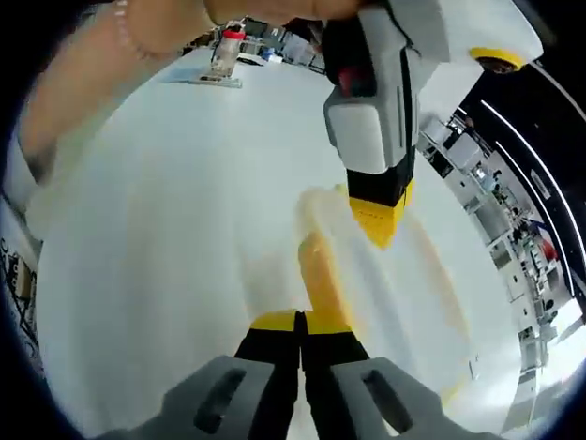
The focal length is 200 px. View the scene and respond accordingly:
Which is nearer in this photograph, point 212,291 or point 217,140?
point 212,291

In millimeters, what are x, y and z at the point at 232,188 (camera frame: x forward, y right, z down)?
(221, -71, -37)

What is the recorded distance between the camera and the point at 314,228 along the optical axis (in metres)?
0.23

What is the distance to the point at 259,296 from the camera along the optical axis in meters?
0.16

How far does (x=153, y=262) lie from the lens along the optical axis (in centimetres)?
13.7

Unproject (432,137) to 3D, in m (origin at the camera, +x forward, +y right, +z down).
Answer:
(1.880, 1.746, -1.062)

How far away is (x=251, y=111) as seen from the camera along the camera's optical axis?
1.227 feet

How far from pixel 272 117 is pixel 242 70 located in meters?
0.48

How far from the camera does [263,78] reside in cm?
61.7

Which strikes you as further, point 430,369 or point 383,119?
point 430,369

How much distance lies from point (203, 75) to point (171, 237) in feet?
1.76

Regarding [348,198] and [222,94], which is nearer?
[348,198]

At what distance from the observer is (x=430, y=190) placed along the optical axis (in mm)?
515

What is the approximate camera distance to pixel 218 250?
0.17 m

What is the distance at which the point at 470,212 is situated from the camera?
1387 millimetres

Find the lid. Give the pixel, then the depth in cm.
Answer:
(404, 278), 23.4 cm

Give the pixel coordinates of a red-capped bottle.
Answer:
[226, 41]

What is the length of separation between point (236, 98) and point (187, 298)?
17.37 inches

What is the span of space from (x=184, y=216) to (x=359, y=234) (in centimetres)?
21.3
